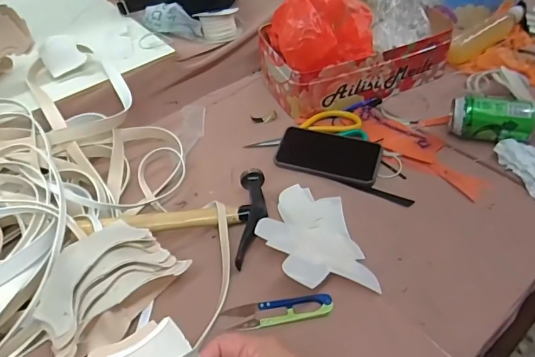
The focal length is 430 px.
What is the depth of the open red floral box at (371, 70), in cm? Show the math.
Opposite edges: (260, 64), (450, 46)
Real span across the line of sight ~ 35.1 cm
Span in pixels = sqrt((450 - 260)**2 + (64 - 46)**2) = 191 px
Distance from the camera = focal length * real span / span in pixels = 430 * 35.1 / 191 = 79.0 cm
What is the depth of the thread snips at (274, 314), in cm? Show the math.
Opposite edges: (223, 317), (331, 298)
Real span across the line of sight ~ 11.9 cm
Span in pixels = sqrt((331 - 223)**2 + (317 - 298)**2) = 110 px
Distance from the camera = focal length * real span / span in pixels = 430 * 11.9 / 110 = 46.5 cm
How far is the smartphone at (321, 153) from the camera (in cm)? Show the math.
Opposite edges: (279, 143), (379, 167)
Real span across the line of sight ~ 15.7 cm
Span in pixels = sqrt((379 - 279)**2 + (167 - 143)**2) = 103 px
Distance from the camera = focal length * real span / span in pixels = 430 * 15.7 / 103 = 65.5 cm
